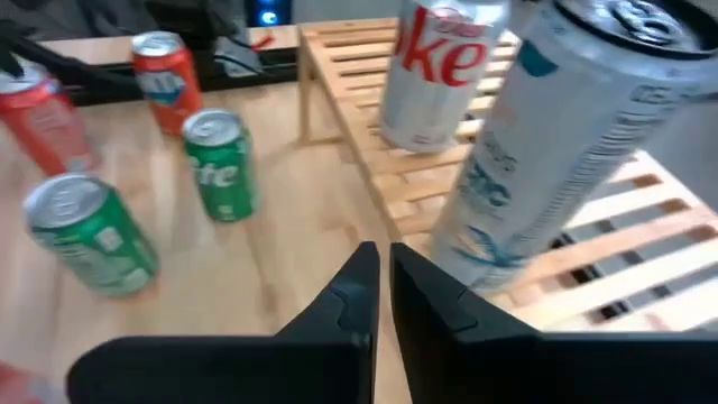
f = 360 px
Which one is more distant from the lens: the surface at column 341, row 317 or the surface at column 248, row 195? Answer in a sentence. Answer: In terms of distance to the camera, between the surface at column 341, row 317 and the surface at column 248, row 195 the larger belongs to the surface at column 248, row 195.
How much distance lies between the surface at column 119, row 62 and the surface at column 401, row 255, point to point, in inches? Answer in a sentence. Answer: The distance from the surface at column 119, row 62 to the surface at column 401, row 255 is 27 in.
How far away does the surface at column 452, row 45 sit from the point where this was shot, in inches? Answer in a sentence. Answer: Looking through the camera, the surface at column 452, row 45 is about 8 in away.
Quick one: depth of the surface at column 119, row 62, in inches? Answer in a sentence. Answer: The estimated depth of the surface at column 119, row 62 from the camera is 23 in.
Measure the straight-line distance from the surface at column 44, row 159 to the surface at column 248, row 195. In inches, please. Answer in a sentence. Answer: The estimated distance from the surface at column 248, row 195 to the surface at column 44, row 159 is 9 in.
